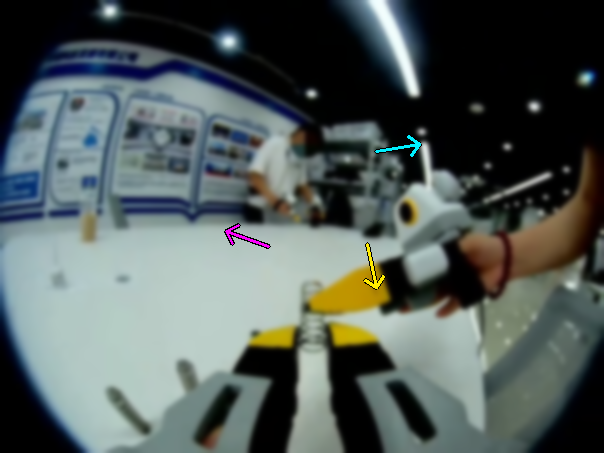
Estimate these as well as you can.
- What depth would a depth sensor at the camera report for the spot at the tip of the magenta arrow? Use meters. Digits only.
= 0.94
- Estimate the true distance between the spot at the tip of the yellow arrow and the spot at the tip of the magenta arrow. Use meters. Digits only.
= 0.94
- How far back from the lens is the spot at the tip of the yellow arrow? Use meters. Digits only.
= 0.11
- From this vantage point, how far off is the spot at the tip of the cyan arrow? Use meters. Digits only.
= 4.12
